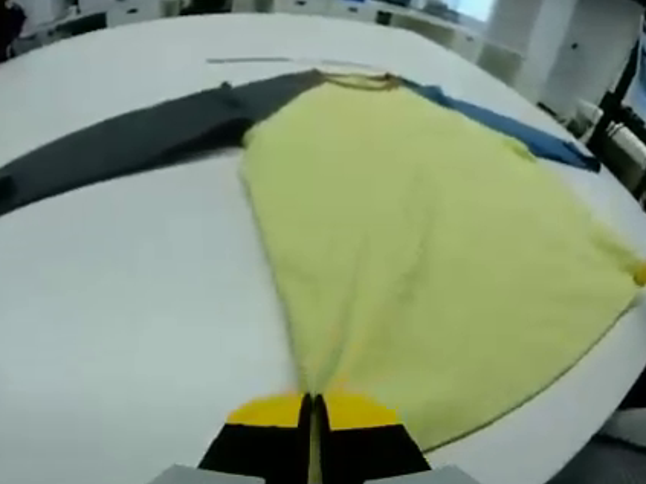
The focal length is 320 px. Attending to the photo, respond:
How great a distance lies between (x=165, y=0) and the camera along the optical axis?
160.4cm

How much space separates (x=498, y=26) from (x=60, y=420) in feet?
15.794

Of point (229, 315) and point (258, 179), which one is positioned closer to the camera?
point (229, 315)

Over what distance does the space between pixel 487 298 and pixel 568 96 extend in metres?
4.745

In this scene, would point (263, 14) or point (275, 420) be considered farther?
point (263, 14)

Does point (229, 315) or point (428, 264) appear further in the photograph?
point (428, 264)

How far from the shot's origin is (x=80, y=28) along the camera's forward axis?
1.392 m

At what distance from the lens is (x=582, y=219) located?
0.935 feet

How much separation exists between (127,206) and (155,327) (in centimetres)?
10.5

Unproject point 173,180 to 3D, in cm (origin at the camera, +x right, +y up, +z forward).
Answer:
(-11.1, 4.7, 22.1)

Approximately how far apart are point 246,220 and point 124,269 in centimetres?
8.3

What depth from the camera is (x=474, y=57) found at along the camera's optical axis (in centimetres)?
247.4

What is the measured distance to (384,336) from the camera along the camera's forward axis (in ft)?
0.504

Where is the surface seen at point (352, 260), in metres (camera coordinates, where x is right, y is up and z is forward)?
(0.017, -0.010, 0.186)

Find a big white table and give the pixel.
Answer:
[69,341]

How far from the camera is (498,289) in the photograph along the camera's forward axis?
0.620 ft

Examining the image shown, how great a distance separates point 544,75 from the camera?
10.003 feet

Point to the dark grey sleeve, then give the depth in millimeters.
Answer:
(115, 148), 237 millimeters

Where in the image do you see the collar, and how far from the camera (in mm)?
(352,80), 403 mm

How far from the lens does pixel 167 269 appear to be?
16.7 centimetres
